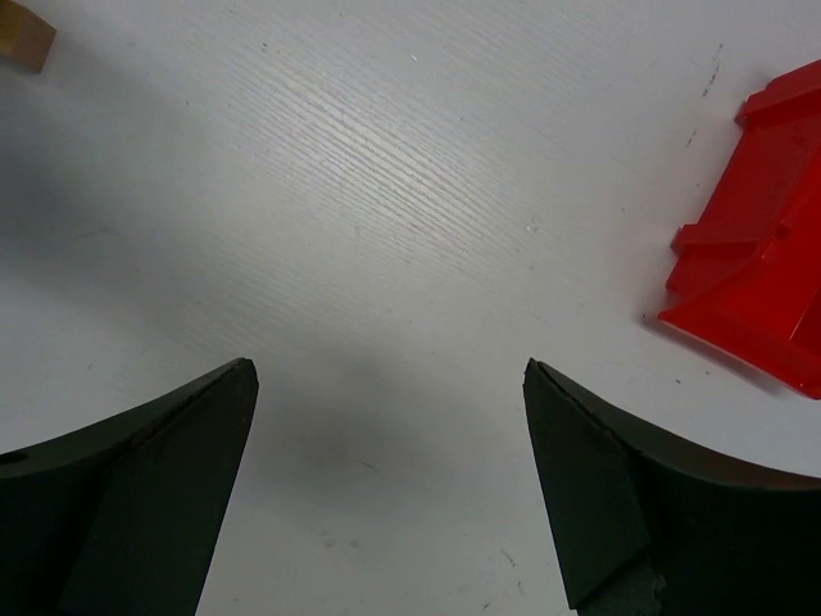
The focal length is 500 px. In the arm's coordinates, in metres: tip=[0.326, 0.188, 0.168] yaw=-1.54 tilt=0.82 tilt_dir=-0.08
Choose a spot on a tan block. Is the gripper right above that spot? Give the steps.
Tan block: at (23, 39)
Spot straight below the gripper: (371, 323)
Gap right in the image ≈ -0.174 m
Gap up in the image ≈ 0.145 m
Image right, in the arm's axes = (cos(yaw), sin(yaw)) = (cos(-1.54), sin(-1.54)) = (0.031, -1.000)
Image up, in the arm's axes = (-sin(yaw), cos(yaw)) = (1.000, 0.031)
Move = gap right · image right + gap up · image up = -0.174 · (0.031, -1.000) + 0.145 · (1.000, 0.031) = (0.140, 0.178) m
Target = tip + move = (0.326, 0.188) + (0.140, 0.178) = (0.466, 0.366) m
Distance to move = √(0.140² + 0.178²) = 0.226 m
Lined up (within 0.02 m)? 0.226 ≥ 0.02, so no
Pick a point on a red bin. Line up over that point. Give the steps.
Red bin: at (757, 295)
Spot straight below the gripper: (371, 323)
Gap right in the image ≈ 0.252 m
Gap up in the image ≈ 0.017 m
Image right, in the arm's axes = (cos(yaw), sin(yaw)) = (cos(-1.54), sin(-1.54)) = (0.031, -1.000)
Image up, in the arm's axes = (-sin(yaw), cos(yaw)) = (1.000, 0.031)
Move = gap right · image right + gap up · image up = 0.252 · (0.031, -1.000) + 0.017 · (1.000, 0.031) = (0.025, -0.251) m
Target = tip + move = (0.326, 0.188) + (0.025, -0.251) = (0.351, -0.063) m
Distance to move = √(0.025² + (-0.251)²) = 0.252 m
Lined up before the move (within 0.02 m)? 0.252 ≥ 0.02, so no
